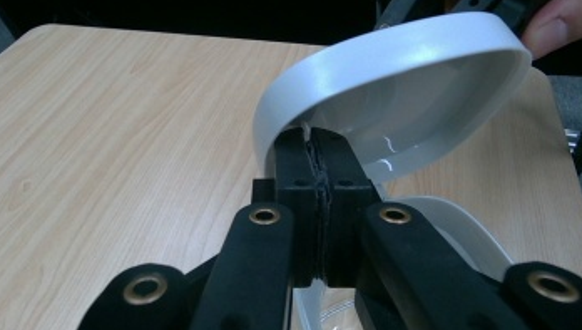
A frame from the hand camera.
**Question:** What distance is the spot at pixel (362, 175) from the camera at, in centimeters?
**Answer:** 8.9 cm

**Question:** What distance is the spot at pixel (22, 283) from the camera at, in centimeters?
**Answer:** 24.2 cm

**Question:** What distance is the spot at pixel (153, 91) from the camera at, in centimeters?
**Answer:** 36.5 cm

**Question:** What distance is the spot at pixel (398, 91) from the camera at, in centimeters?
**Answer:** 16.4 cm

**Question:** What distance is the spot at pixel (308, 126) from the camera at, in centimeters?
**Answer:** 13.5 cm

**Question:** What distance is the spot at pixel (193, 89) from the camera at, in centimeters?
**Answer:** 36.2 cm

